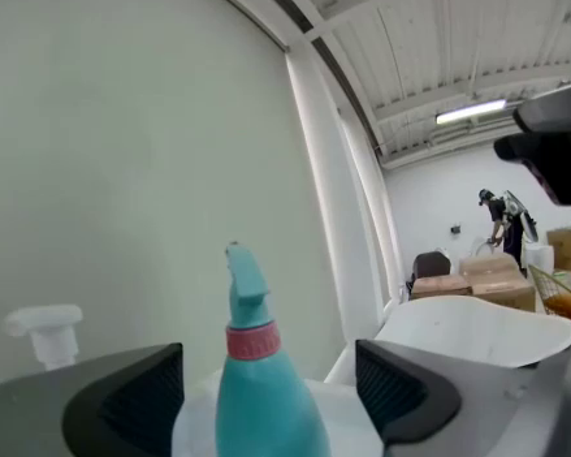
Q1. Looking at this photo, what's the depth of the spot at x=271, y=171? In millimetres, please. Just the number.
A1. 685

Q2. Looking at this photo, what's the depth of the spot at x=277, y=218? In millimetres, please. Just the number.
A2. 645

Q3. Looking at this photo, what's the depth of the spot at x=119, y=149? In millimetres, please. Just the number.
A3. 272

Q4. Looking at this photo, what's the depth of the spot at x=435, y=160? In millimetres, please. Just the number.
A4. 3195

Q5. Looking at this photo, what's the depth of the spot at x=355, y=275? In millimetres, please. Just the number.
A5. 897

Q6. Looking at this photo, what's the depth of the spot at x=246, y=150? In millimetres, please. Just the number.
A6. 592

